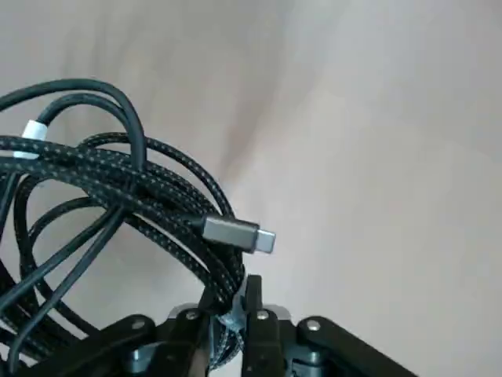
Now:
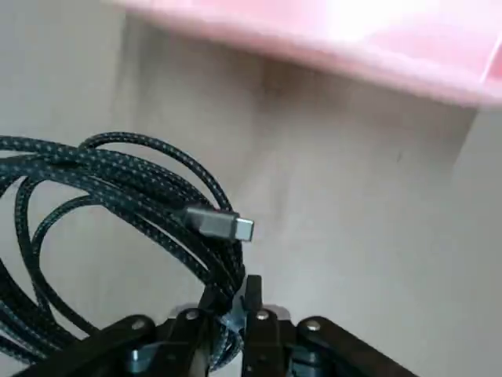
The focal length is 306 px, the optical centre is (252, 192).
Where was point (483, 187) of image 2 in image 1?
out of view
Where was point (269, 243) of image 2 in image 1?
[384, 78]
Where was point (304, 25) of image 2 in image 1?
out of view
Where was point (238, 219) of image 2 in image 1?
moved
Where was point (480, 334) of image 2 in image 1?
out of view
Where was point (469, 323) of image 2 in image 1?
out of view
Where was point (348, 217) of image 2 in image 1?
[486, 49]
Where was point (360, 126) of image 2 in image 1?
out of view
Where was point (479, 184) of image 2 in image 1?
out of view
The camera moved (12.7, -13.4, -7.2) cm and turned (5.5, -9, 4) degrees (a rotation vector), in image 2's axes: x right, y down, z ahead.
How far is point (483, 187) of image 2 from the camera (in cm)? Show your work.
Same point in image 1: out of view, so can't triangulate
Depth ≈ 27.6 cm
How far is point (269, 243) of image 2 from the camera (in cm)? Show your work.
Same point in image 1: (384, 78)
Lens distortion: small
Corrected for the turn = (384, 78) rotated by (-5.5, 9, -4) degrees = (432, 92)
Disparity in x = 432 - 269 = 163 px
Pixels from centre = 432 - 252 = 180 px
Depth = (focal length × move right - pixels from centre × move ahead) / disparity = (306 × 12.7 - 180 × (-7.2)) / 163 = (3886.2 - (-1296)) / 163 = 5182.2 / 163 = 31.8 cm
